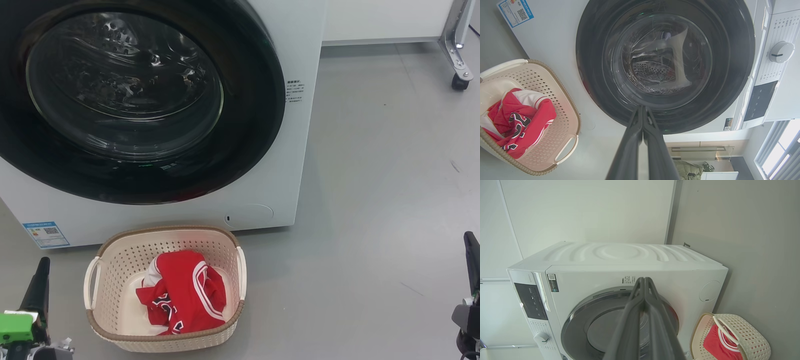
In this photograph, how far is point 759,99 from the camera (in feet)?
1.05

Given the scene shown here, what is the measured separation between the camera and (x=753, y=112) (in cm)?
34.1

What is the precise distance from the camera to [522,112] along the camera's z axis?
0.29 meters

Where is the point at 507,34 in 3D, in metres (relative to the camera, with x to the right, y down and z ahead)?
(-0.347, -0.142, 0.295)

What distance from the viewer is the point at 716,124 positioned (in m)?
0.37

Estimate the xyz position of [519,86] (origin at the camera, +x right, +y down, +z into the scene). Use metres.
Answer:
(-0.341, -0.005, 0.328)

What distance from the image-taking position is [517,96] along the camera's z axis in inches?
11.84

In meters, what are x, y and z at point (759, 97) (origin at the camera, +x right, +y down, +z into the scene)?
(0.321, 0.026, 0.317)

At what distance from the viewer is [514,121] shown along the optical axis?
26.8 centimetres

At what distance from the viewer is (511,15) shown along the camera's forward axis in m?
0.27

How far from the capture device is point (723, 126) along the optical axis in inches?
14.59

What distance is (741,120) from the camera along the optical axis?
354mm
